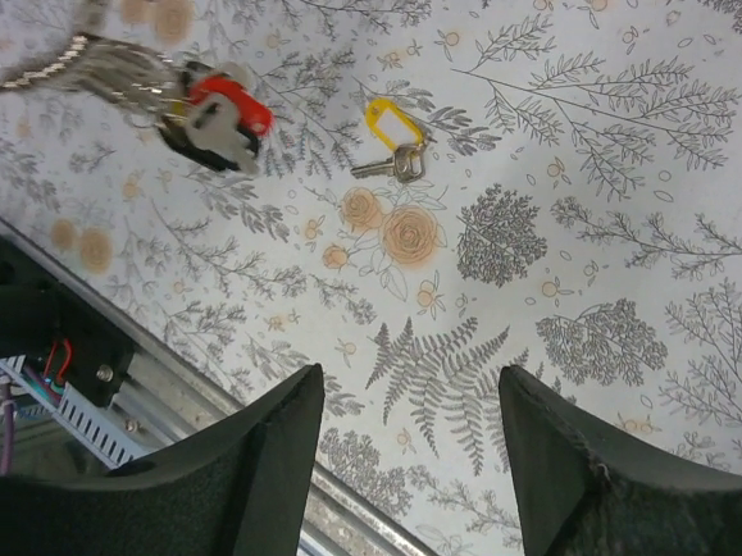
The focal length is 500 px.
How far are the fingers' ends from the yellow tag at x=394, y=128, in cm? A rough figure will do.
The yellow tag at x=394, y=128 sits 23 cm from the gripper's fingertips.
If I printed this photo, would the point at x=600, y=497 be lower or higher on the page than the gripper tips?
The point at x=600, y=497 is lower in the photo.
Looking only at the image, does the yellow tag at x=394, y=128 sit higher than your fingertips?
Yes.
